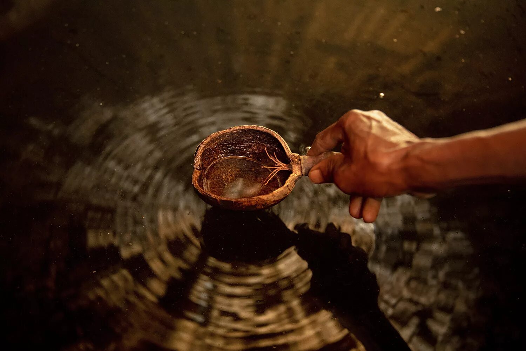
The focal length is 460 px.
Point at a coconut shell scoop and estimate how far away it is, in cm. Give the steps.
Pixel: (248, 168)
Edges: (194, 172), (337, 153)
Size in the image = √((337 − 194)² + (172 − 153)²) = 144 px
Physical size ≈ 16.5 cm
Depth = focal length × physical size ÷ size in the image = 460 × 16.5 ÷ 144 = 52.7 cm
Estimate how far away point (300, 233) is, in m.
0.535
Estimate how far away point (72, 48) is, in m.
0.653
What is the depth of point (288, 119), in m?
0.613
